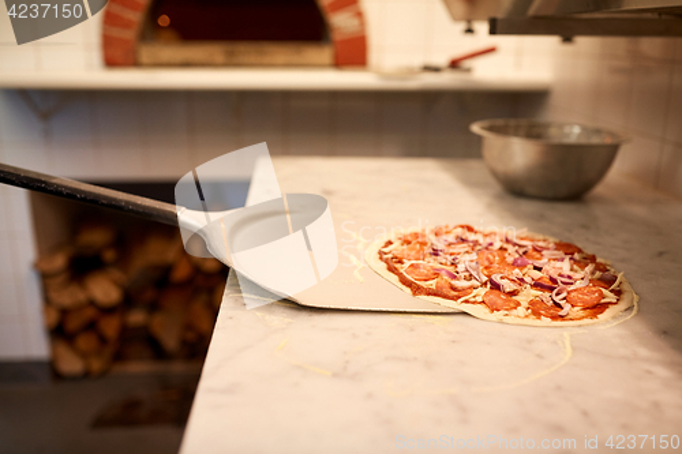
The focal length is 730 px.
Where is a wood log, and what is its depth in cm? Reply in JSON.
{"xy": [168, 329], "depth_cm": 187.7}
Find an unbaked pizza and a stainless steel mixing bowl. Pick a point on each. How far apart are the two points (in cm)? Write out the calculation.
Unbaked pizza: at (502, 274), depth ≈ 91.7 cm
Stainless steel mixing bowl: at (547, 156), depth ≈ 113.1 cm
Difference in the image plane ≈ 20.5 cm
Depth difference = 113.1 - 91.7 = 21.4 cm
Distance = √(difference in the image plane² + depth difference²) = √(20.5² + 21.4²) = 29.6 cm
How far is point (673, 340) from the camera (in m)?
0.832
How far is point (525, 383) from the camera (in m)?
0.775
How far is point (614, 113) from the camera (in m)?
1.364
